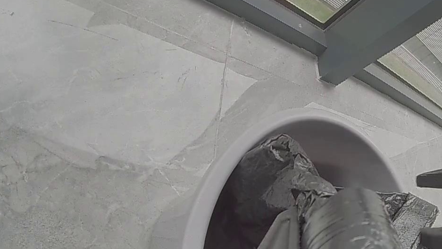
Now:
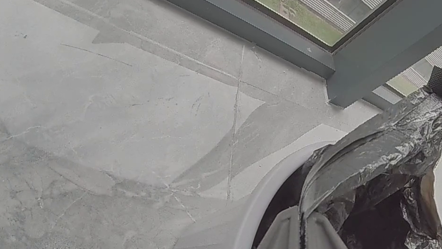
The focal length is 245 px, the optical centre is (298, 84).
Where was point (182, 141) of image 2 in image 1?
[167, 115]
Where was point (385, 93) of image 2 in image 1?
[377, 71]
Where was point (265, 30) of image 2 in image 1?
[255, 5]
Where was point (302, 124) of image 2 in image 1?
[291, 100]
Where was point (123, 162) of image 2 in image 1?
[108, 135]
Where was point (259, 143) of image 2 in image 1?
[246, 118]
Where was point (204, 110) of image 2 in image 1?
[190, 84]
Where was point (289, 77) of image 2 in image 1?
[279, 53]
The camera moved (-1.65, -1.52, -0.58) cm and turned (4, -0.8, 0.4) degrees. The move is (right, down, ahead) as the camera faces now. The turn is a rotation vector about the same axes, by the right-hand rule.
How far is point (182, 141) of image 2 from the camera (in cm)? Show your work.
Same point in image 1: (167, 115)
Lens distortion: too large to triangulate
Depth ≈ 35.0 cm
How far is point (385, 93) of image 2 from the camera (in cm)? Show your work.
Same point in image 1: (377, 71)
Lens distortion: small
Corrected for the turn = (377, 71) rotated by (-4, 0.8, -0.4) degrees = (381, 88)
Disparity in y = 88 - 93 = -5 px, too small to triangulate
Depth ≈ 84.4 cm
